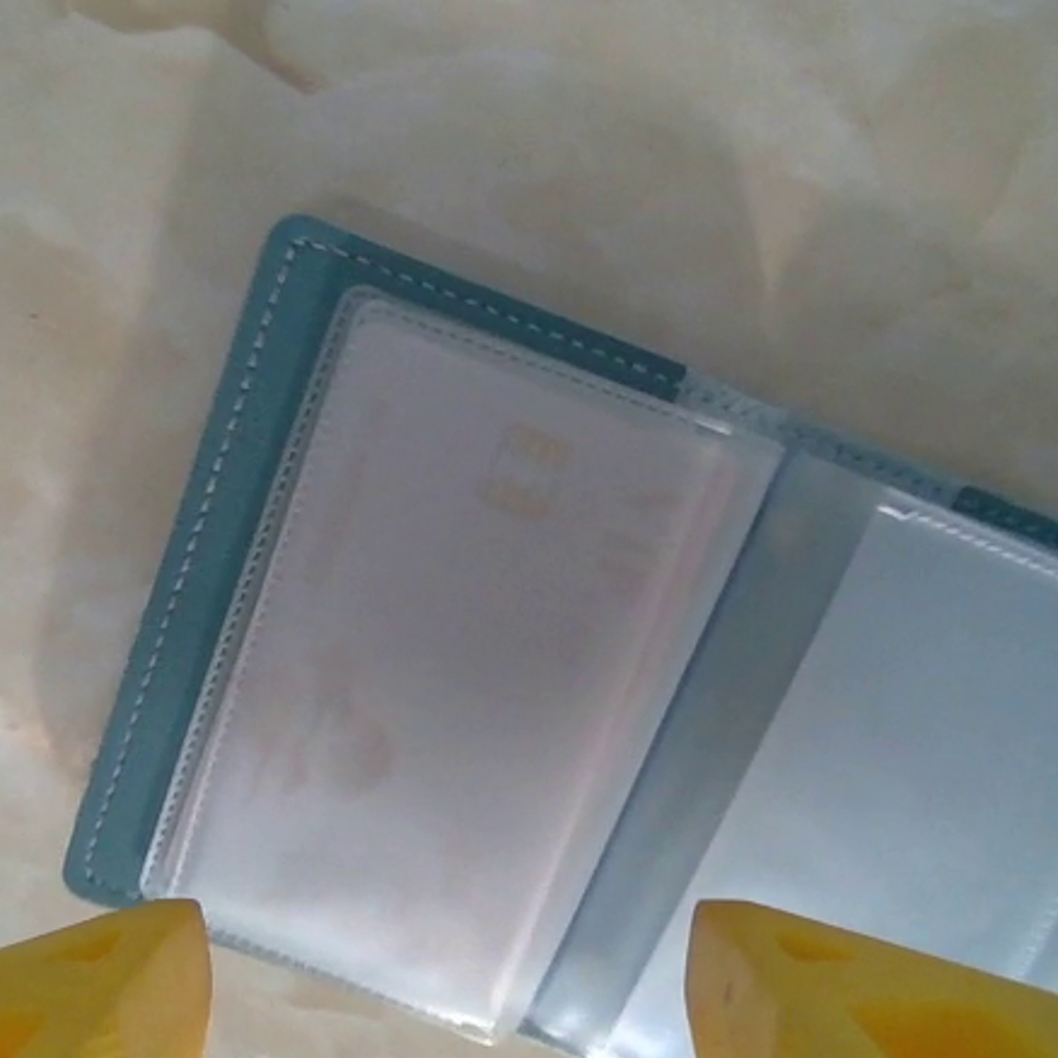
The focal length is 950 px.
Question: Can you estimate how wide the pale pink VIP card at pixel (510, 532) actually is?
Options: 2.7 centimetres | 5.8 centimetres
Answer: 5.8 centimetres

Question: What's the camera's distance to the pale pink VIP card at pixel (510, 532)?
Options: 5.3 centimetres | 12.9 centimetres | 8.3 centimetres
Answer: 12.9 centimetres

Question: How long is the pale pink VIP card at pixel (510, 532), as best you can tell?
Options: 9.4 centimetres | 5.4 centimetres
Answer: 9.4 centimetres

